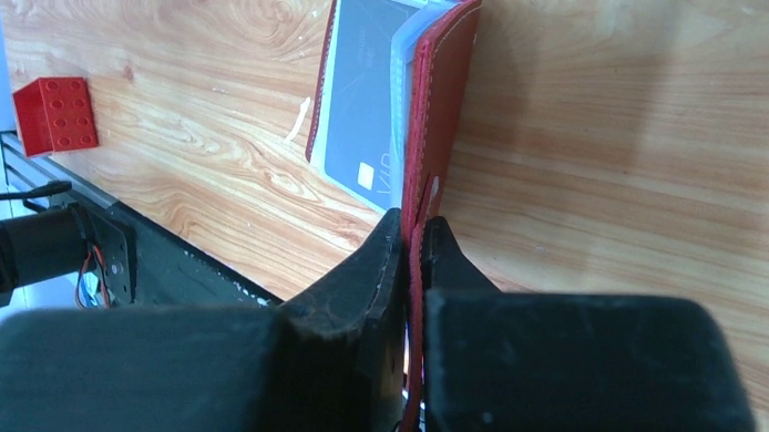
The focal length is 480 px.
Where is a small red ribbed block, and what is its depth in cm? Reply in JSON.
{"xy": [51, 102], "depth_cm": 39.8}
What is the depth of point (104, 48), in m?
0.386
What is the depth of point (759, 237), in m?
0.133
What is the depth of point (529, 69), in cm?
16.7
